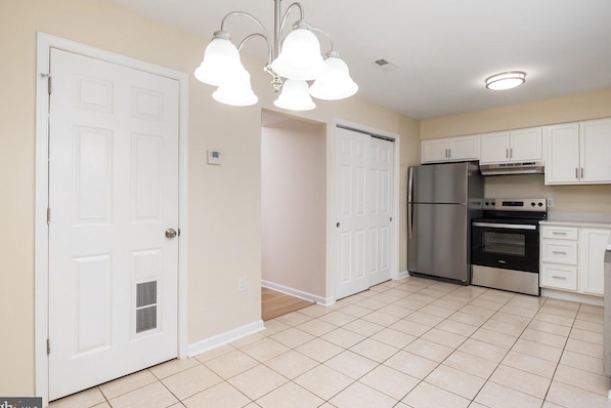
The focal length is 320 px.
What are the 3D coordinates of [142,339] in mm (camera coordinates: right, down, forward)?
(-1129, 939, 2224)

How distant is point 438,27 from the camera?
2.37 m

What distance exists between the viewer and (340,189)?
382 cm

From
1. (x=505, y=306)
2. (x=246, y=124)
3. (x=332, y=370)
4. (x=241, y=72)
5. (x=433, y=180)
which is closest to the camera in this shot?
(x=241, y=72)

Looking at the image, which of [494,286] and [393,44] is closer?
[393,44]

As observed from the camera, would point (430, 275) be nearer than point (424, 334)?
No

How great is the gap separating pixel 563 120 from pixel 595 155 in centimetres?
53

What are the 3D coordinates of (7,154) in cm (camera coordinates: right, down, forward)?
(-161, -27, 171)

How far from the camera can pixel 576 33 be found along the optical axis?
2.45m

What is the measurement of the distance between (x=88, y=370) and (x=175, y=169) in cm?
139

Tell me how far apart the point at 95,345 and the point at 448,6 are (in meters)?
3.14

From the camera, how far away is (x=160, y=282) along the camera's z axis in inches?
90.4

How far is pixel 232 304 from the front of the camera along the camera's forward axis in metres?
2.75

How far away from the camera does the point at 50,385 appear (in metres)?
1.86

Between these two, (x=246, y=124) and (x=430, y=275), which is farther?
(x=430, y=275)

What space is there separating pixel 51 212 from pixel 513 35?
3.40m

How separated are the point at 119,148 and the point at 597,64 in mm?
4105

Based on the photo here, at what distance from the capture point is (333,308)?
11.8 feet

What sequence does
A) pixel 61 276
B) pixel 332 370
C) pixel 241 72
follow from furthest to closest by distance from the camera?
1. pixel 332 370
2. pixel 61 276
3. pixel 241 72

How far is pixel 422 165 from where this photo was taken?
16.1 feet

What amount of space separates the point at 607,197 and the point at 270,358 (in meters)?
4.36

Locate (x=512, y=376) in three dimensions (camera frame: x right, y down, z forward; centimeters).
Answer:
(140, 117, 223)

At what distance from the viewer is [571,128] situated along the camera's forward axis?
395 centimetres
